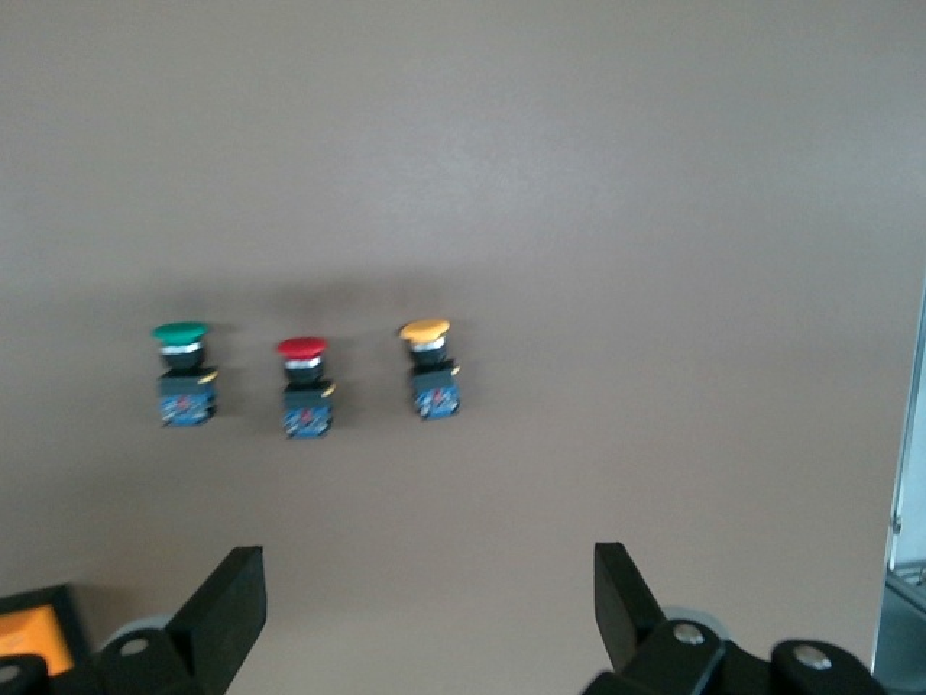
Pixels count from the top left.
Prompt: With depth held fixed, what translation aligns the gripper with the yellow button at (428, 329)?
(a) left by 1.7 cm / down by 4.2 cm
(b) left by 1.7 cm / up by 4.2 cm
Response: b

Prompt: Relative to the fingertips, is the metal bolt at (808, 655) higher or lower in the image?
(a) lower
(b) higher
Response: a

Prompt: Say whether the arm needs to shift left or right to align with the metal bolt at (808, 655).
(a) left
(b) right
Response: b

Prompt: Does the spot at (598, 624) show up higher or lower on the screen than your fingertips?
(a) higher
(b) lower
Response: b

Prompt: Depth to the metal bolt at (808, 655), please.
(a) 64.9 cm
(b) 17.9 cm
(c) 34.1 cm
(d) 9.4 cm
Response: d

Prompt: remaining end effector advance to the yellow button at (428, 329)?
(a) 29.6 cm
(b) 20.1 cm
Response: a

